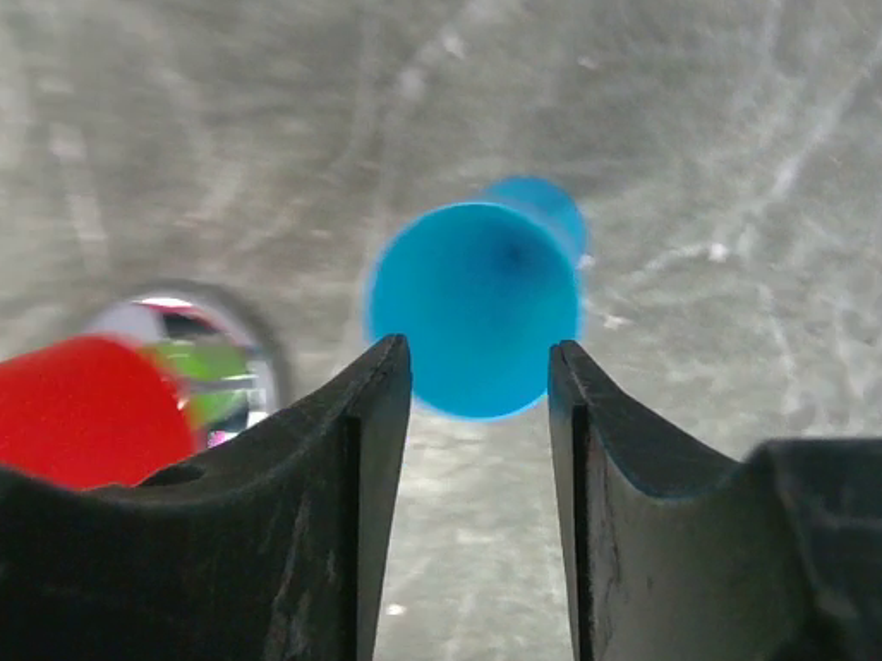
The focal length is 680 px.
- Please indicate whether the gripper jaws are to the right or left of the red cup near (78, 412) in the image.
- right
- From the gripper, is the blue cup near (436, 278) toward the left or right edge of the image?
- left
- If the blue cup near (436, 278) were slid to the red cup near (78, 412), which way would it move in the image, down or up?
- down
